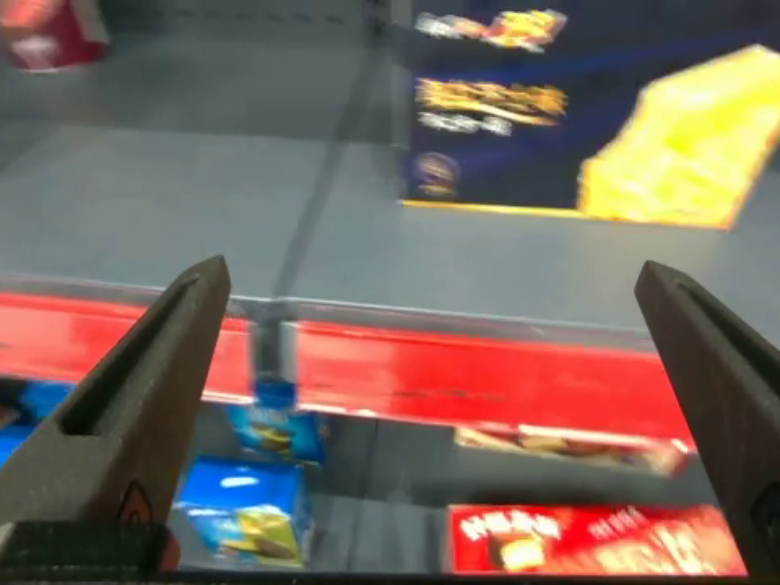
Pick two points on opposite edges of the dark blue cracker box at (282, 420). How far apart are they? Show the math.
Actual size ≈ 10.8 cm
Edges: (227, 413), (327, 426)
Size in pixels = √((327 - 227)² + (426 - 413)²) = 101 px
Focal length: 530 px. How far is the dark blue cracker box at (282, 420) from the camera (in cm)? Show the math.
Depth = focal length · actual size / size in pixels = 530 · 10.8 / 101 = 56.7 cm
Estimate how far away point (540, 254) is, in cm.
25.0
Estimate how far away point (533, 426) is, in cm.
23.0
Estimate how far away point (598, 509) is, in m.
0.48
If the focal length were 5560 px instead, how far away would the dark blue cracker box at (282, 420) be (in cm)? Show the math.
Depth = focal length · actual size / size in pixels = 5560 · 10.8 / 101 = 594.5 cm
